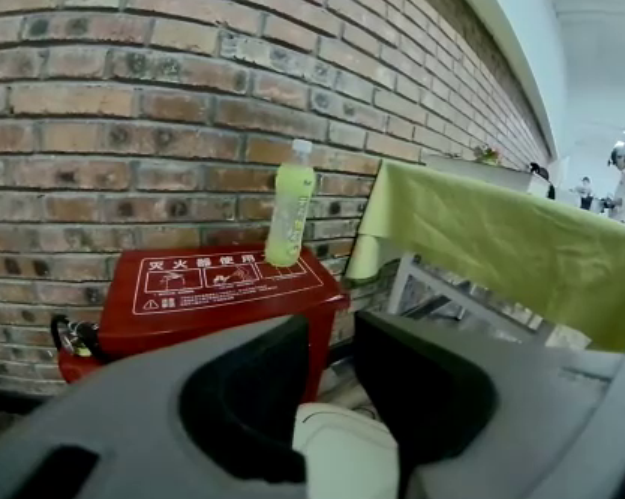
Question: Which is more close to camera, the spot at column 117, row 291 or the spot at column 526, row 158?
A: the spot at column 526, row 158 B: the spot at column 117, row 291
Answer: B

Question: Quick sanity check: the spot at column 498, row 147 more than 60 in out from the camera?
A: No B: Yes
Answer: A

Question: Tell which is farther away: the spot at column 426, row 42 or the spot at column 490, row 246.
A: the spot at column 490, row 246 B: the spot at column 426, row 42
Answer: B

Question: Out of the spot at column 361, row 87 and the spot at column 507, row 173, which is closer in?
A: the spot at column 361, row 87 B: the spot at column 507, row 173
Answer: B

